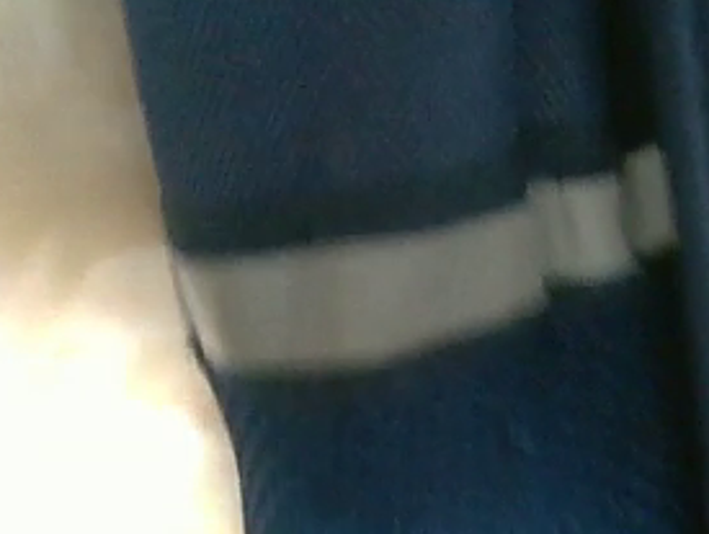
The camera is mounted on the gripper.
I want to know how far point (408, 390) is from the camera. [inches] around 4.3 in
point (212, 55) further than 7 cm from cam yes
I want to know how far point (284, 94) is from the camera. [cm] around 10.7 cm
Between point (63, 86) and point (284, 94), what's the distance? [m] around 0.029 m
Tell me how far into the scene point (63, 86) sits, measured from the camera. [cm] around 12.0 cm
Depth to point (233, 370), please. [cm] around 11.1 cm
